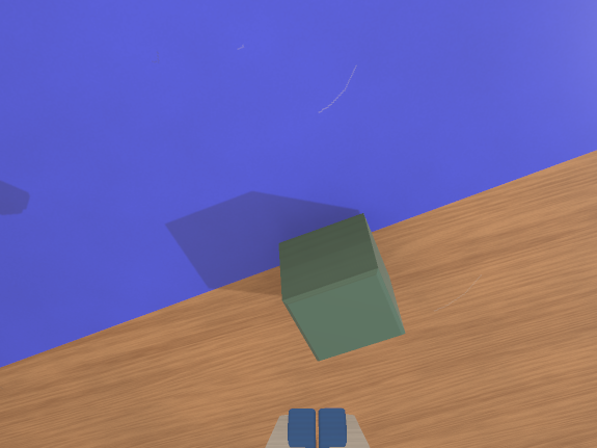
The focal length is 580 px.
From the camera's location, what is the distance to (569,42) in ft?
0.56

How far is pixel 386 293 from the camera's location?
0.18 meters

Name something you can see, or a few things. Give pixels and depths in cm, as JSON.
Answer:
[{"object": "cube", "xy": [338, 288], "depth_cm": 17.8}]

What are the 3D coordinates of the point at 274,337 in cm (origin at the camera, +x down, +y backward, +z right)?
(4.6, -23.5, -1.0)

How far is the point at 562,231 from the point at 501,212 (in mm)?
26

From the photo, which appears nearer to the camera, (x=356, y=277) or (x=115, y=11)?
(x=115, y=11)

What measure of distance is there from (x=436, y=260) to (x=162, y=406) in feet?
0.45

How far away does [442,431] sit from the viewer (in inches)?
11.11

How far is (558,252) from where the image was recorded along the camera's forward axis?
0.22 meters

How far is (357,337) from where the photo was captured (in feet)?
0.63

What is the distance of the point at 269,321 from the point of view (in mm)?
230

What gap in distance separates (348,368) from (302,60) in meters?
0.14

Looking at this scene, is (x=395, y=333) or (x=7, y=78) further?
(x=395, y=333)

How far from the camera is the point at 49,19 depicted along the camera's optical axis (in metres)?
0.16

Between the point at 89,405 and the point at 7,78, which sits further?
the point at 89,405

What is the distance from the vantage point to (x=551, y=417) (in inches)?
11.06

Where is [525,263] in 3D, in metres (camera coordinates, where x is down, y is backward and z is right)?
(0.015, -0.220, 0.087)

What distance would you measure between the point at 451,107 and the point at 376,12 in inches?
1.52
